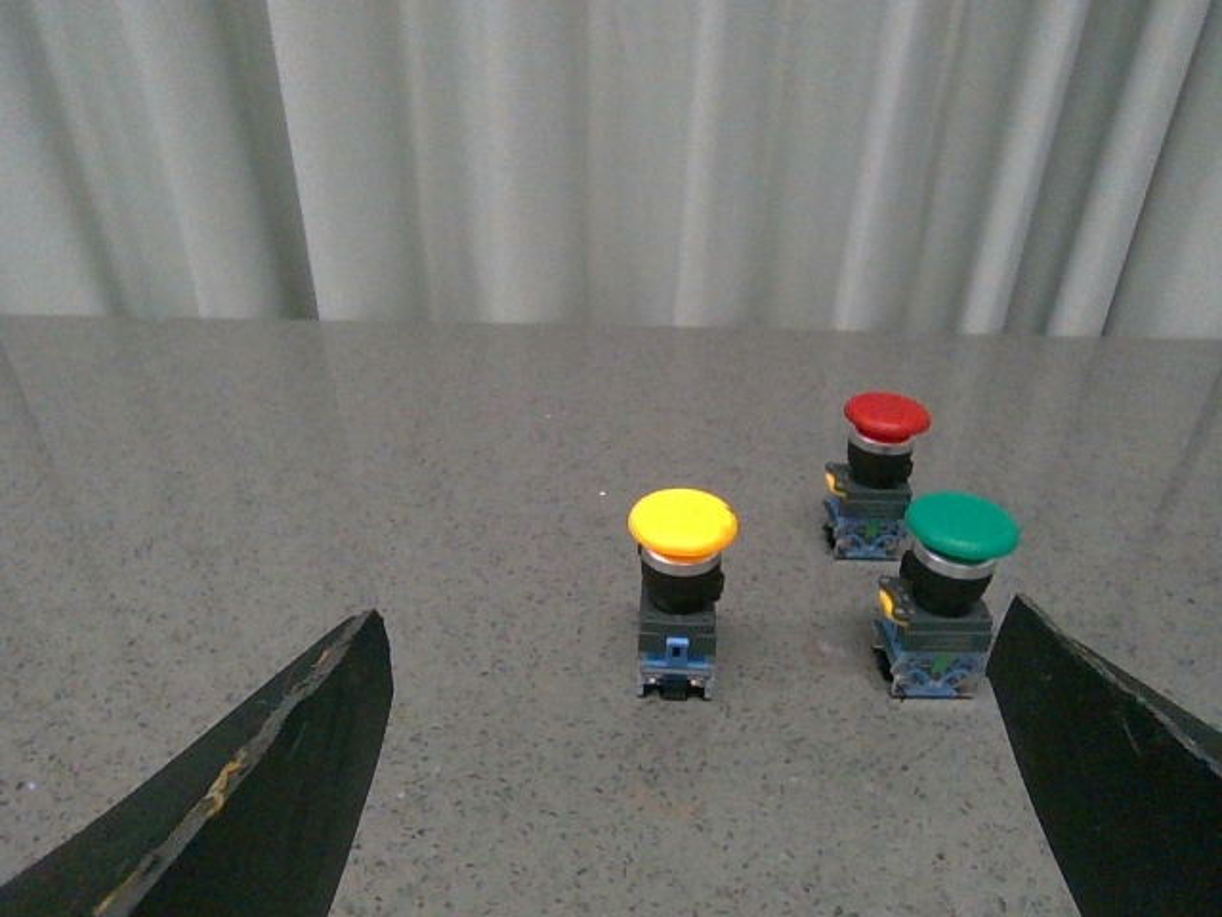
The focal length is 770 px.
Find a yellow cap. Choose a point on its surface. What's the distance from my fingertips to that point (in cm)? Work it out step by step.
Where the fingertips would meet: pixel (677, 630), depth ≈ 10.2 cm
Yellow cap: pixel (680, 524), depth ≈ 27.1 cm
Forward = object depth − fingertip depth = 27.1 − 10.2 = 16.9 cm
Right of the fingertips ≈ 1.6 cm
Down from the fingertips ≈ -0.2 cm
Straight-line distance = √(forward² + right² + down²) = √(16.9² + 1.6² + (-0.2)²) = 17.0 cm
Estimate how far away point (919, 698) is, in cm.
30.1
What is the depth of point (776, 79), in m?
0.598
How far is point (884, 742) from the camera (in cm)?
28.1
